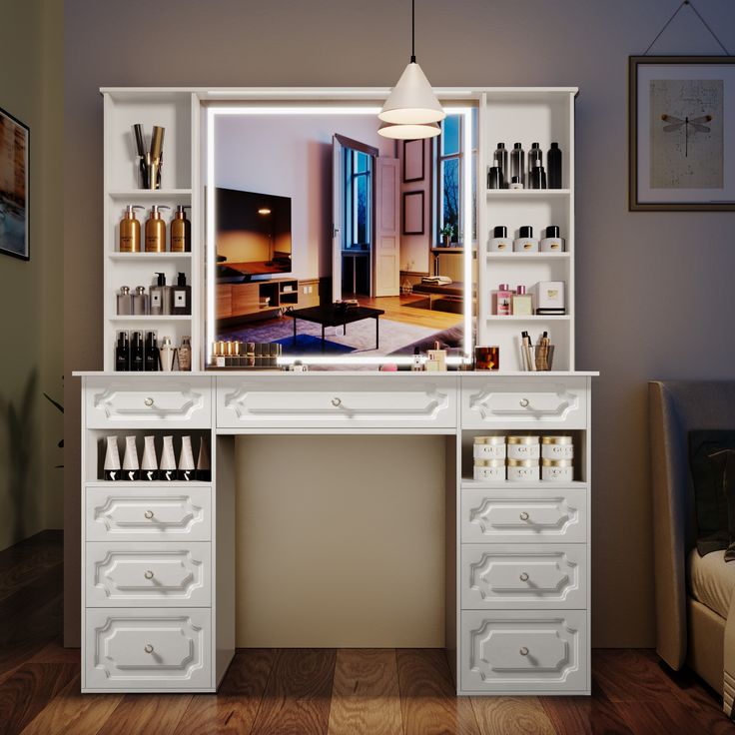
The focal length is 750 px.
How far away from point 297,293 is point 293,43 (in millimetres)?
1015

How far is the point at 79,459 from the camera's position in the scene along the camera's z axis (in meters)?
3.09

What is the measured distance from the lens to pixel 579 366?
309 cm

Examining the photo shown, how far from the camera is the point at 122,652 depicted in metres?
2.64

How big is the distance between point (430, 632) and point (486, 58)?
2359 mm

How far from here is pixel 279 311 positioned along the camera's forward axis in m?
3.09

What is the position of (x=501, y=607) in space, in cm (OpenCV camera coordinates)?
(47, 85, 265)

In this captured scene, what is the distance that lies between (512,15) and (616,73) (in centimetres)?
49

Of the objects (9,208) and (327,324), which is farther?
(9,208)

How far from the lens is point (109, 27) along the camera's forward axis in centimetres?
305

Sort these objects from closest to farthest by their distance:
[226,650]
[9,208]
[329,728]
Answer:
[329,728] < [226,650] < [9,208]

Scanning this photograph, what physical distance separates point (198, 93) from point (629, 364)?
204 cm

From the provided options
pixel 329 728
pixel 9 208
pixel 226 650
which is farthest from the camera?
pixel 9 208

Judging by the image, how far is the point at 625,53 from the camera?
3066 millimetres

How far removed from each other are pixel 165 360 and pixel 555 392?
1470 mm

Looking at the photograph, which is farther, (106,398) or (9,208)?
(9,208)

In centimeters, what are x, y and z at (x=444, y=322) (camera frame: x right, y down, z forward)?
(31, -18, 305)

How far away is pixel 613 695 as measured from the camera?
2.65 metres

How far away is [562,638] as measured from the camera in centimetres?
265

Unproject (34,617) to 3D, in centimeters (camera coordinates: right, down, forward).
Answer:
(-153, 115, 346)

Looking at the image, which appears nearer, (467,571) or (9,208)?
(467,571)

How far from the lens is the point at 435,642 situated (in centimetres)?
309

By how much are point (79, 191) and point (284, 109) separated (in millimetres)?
903
